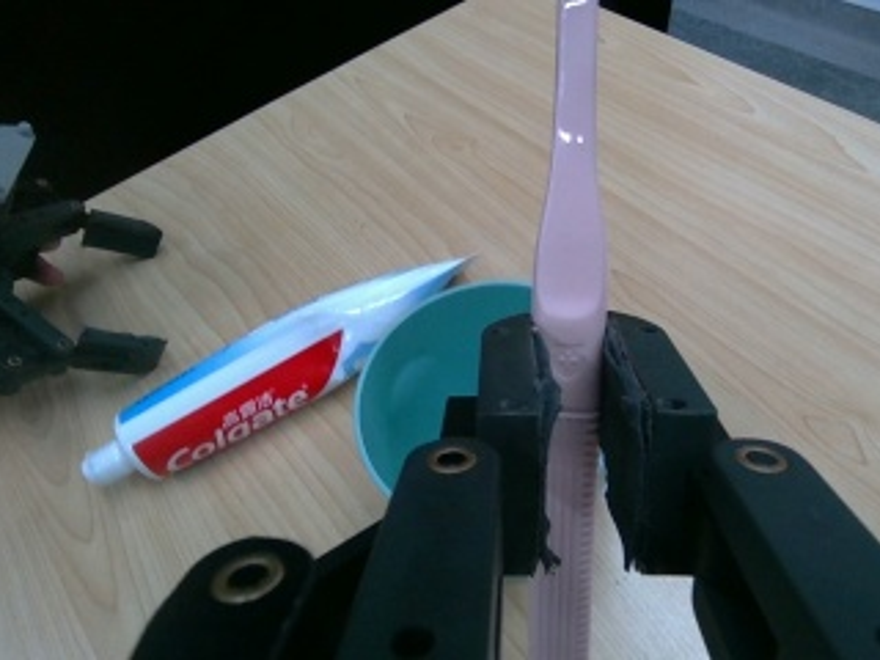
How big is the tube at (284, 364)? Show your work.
Actual size ≈ 20.2 cm
Edges: (87, 474), (464, 265)
Size in the image = sqrt((464 - 87)^2 + (474 - 265)^2) = 431 px
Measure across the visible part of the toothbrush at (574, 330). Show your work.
Actual size ≈ 1.0 cm
Edges: (537, 330), (603, 330)
Size in the image = 603 - 537 = 66 px
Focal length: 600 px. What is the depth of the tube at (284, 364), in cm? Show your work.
Depth = focal length * actual size / size in the image = 600 * 20.2 / 431 = 28.1 cm
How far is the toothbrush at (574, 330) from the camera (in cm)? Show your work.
Depth = focal length * actual size / size in the image = 600 * 1.0 / 66 = 9.1 cm
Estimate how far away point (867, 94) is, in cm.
134.6
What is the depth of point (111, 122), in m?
0.687
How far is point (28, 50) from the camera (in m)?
0.603
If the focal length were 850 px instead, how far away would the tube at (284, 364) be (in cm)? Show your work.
Depth = focal length * actual size / size in the image = 850 * 20.2 / 431 = 39.8 cm
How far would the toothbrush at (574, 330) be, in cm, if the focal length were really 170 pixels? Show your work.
Depth = focal length * actual size / size in the image = 170 * 1.0 / 66 = 2.6 cm
